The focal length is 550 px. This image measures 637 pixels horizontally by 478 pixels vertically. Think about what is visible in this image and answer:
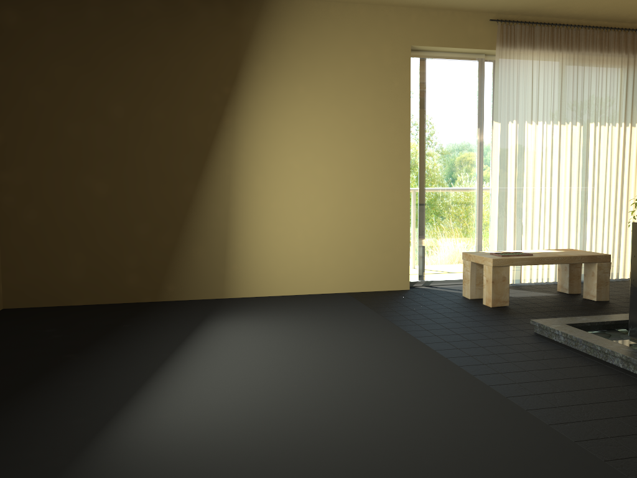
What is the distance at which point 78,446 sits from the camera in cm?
206

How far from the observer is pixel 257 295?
5.01 metres

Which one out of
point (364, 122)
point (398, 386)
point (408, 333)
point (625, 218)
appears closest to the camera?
point (398, 386)

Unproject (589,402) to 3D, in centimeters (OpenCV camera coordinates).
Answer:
(121, 77, 246)

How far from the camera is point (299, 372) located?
290 centimetres

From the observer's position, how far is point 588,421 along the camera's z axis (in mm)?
2255

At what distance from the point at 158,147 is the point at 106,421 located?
115 inches

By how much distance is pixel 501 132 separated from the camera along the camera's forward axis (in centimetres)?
541

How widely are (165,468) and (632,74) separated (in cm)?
587

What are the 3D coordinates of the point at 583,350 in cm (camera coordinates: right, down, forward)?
(155, 70, 323)

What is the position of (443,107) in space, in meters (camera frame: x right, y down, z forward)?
(1.24, -1.21, 5.47)

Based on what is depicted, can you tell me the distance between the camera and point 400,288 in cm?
531

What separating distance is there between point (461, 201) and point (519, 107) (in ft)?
3.51

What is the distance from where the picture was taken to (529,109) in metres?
5.44

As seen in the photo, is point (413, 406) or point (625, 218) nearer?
point (413, 406)

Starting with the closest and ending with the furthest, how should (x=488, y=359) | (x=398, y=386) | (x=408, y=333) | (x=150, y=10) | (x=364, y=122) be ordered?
(x=398, y=386) < (x=488, y=359) < (x=408, y=333) < (x=150, y=10) < (x=364, y=122)

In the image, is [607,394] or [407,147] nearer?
[607,394]

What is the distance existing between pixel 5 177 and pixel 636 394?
462 centimetres

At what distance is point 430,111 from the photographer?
5.44m

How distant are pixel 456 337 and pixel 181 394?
1.82 metres

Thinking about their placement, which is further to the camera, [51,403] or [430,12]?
[430,12]

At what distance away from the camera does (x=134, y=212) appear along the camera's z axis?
4.73m

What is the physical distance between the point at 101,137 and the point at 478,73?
362 centimetres
